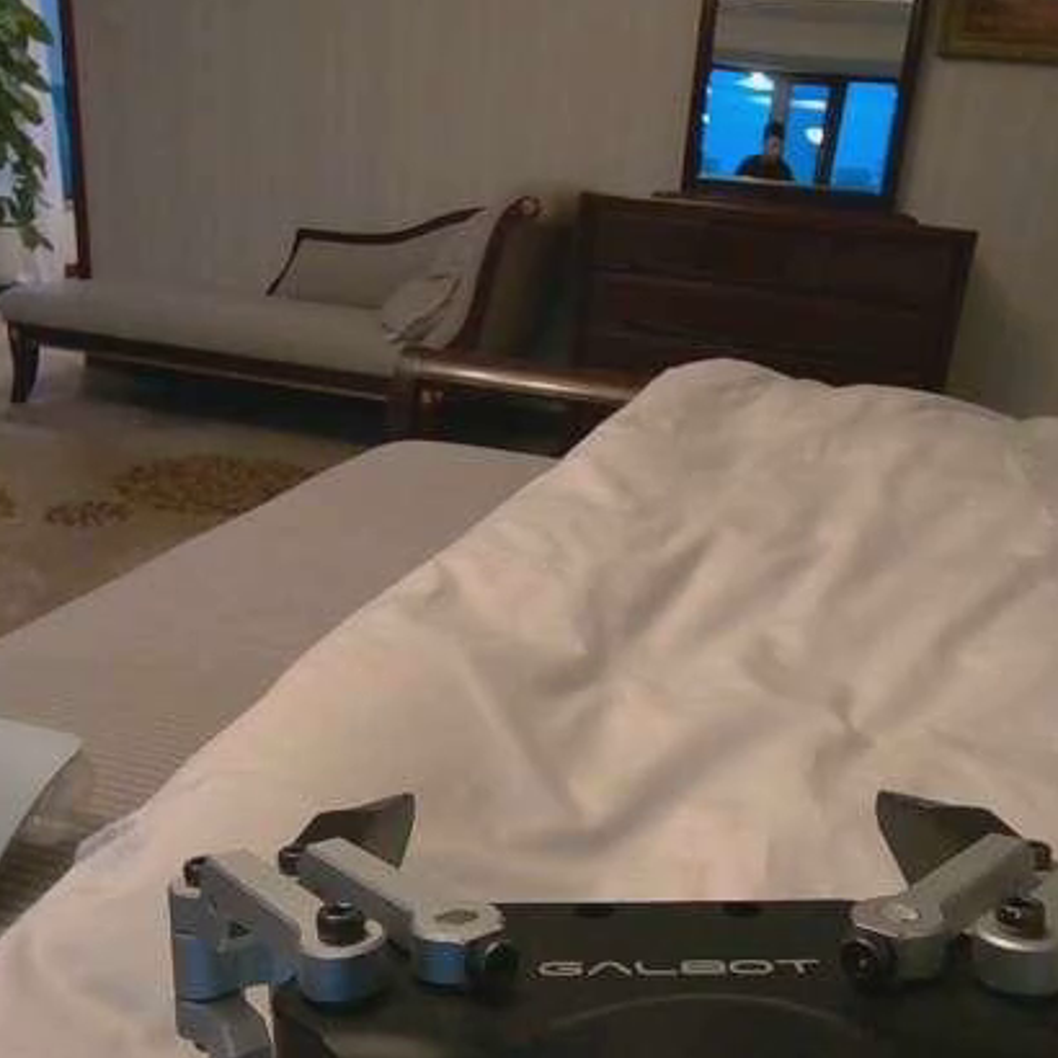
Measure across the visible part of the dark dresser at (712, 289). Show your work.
True span ~ 110.7 cm
Endpoints: (578, 282), (960, 302)
Span in the image = sqrt((960 - 578)**2 + (302 - 282)**2) = 383 px
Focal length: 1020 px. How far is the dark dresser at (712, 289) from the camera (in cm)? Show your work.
Depth = focal length * true span / span in the image = 1020 * 110.7 / 383 = 294.8 cm
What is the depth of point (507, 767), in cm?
45.8
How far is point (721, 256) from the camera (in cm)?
297.4
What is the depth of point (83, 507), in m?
2.500
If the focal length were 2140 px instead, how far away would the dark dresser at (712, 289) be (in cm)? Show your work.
Depth = focal length * true span / span in the image = 2140 * 110.7 / 383 = 618.5 cm
